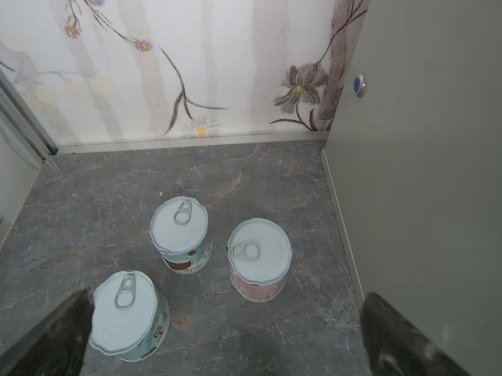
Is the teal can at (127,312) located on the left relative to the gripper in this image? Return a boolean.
true
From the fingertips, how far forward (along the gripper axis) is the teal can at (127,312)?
approx. 12 centimeters
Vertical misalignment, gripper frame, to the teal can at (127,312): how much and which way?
18 centimeters down
